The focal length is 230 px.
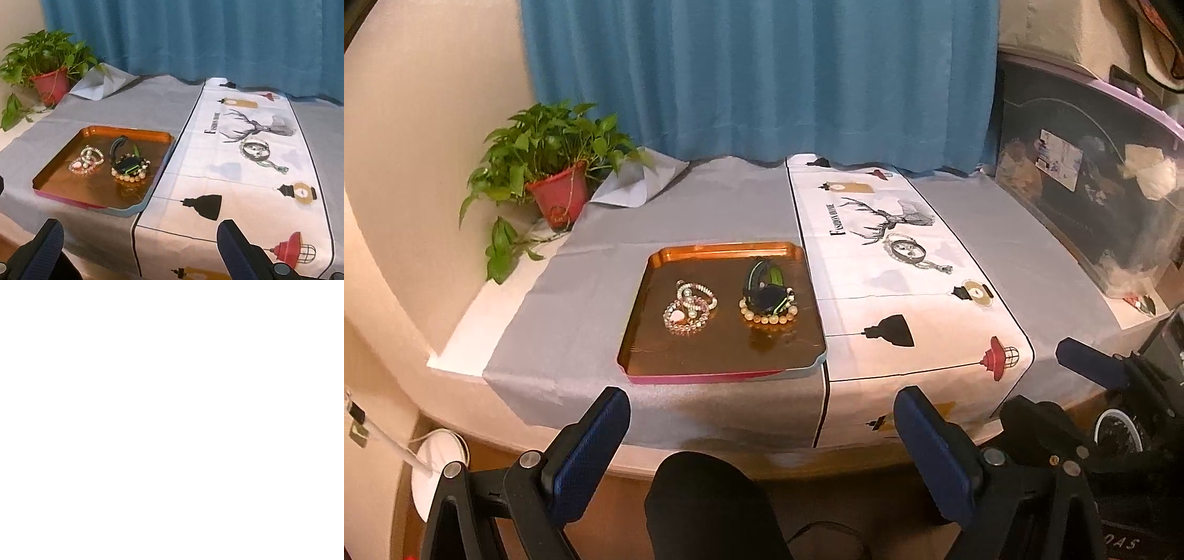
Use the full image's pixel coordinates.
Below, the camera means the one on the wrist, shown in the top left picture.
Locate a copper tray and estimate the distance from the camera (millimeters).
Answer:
(60, 175), 439 millimeters

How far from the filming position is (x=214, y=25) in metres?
0.75

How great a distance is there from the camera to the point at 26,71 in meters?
0.68

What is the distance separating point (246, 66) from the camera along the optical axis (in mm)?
722

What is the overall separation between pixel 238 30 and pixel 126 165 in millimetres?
577

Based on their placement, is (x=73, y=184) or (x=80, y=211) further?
(x=73, y=184)

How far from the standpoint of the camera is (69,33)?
26.31 inches

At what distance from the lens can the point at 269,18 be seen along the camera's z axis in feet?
2.05

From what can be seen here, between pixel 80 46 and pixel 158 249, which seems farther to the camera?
pixel 80 46

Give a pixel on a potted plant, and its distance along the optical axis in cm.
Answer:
(47, 71), 72.3 cm

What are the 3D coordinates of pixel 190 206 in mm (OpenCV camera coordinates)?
(31, 106, 356)

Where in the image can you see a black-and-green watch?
[125,162]

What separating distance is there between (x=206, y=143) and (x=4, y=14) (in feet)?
2.84

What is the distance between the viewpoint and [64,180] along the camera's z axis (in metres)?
0.42

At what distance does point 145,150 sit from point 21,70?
0.47 metres

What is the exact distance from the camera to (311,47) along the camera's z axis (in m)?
0.60

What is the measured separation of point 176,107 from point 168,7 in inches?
15.54

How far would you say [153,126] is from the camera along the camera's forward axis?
1.959 ft

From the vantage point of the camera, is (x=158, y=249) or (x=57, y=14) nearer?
(x=158, y=249)

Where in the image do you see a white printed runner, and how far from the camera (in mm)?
(243, 167), 434 mm

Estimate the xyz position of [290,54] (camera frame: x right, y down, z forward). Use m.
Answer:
(0.400, -0.284, 0.650)
